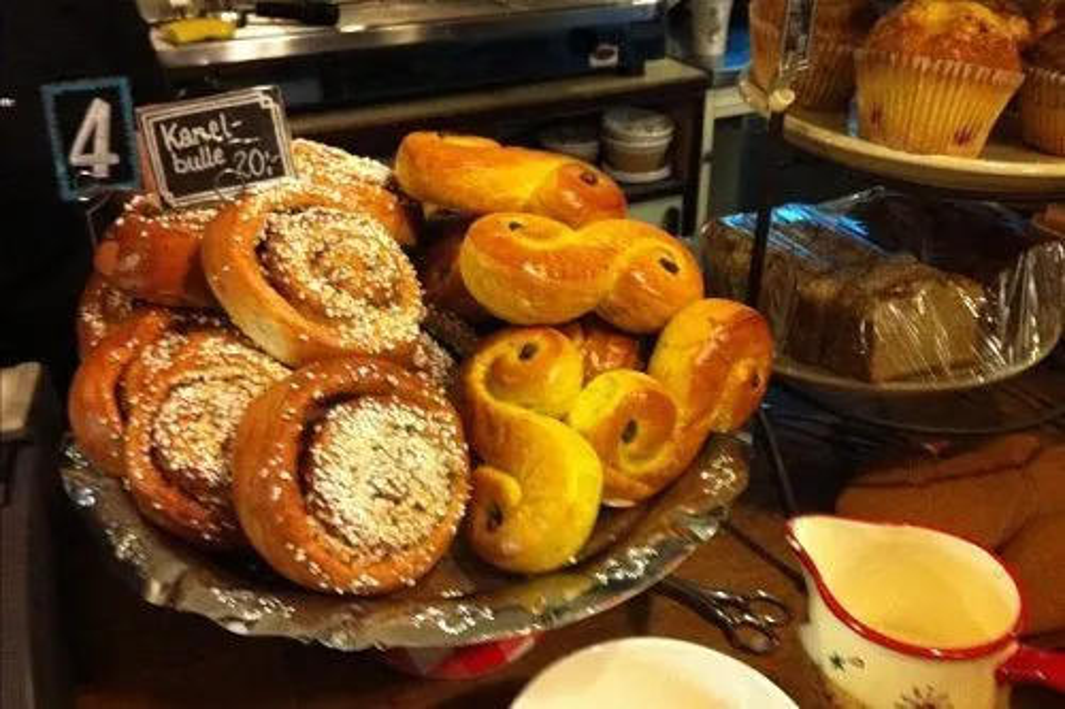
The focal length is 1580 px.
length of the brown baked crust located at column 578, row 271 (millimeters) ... 119
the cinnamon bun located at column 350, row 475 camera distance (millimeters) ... 706
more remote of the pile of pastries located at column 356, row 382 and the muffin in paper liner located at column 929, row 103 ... muffin in paper liner
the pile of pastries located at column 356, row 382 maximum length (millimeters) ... 333
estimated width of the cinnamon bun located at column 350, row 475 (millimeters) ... 107
